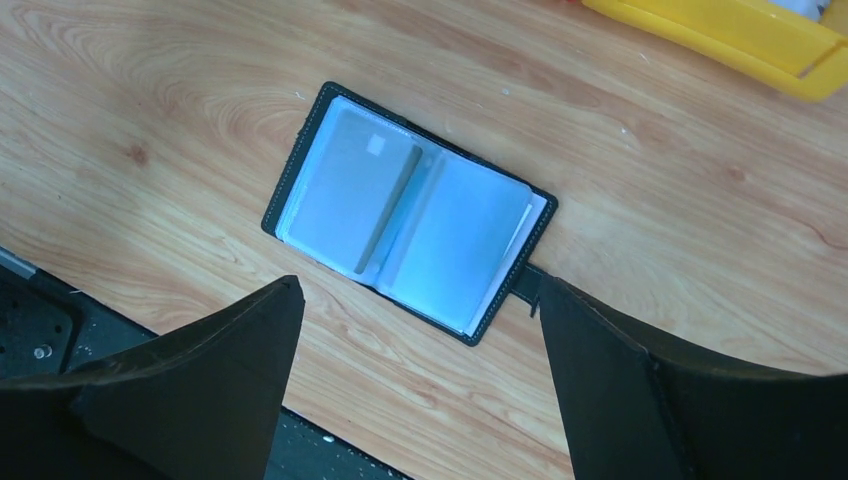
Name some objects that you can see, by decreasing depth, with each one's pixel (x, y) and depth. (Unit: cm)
- open black wallet: [386, 203]; 25.6 cm
- yellow plastic bin: [794, 54]; 18.6 cm

